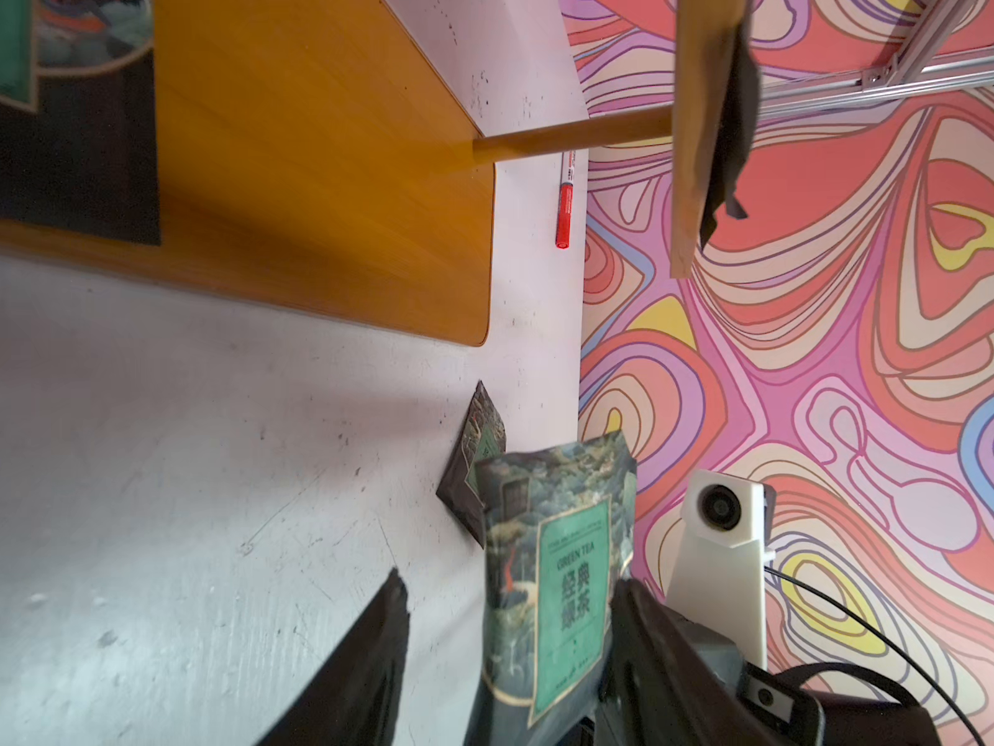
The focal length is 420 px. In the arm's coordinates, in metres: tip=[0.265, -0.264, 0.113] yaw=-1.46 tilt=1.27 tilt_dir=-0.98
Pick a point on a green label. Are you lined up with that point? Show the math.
Green label: at (576, 534)
Where the gripper would land if lowered vertically: (502, 600)
Gap right in the image ≈ 0.024 m
Gap up in the image ≈ 0.007 m
Image right, in the arm's axes = (cos(yaw), sin(yaw)) = (cos(-1.46), sin(-1.46)) = (0.111, -0.994)
Image up, in the arm's axes = (-sin(yaw), cos(yaw)) = (0.994, 0.111)
Move = gap right × image right + gap up × image up = 0.024 × (0.111, -0.994) + 0.007 × (0.994, 0.111) = (0.010, -0.023) m
New position = tip + move = (0.265, -0.264) + (0.010, -0.023) = (0.275, -0.287) m
Distance to move = √(0.010² + (-0.023)²) = 0.025 m
Lined up (within 0.02 m)? 0.025 ≥ 0.02, so no
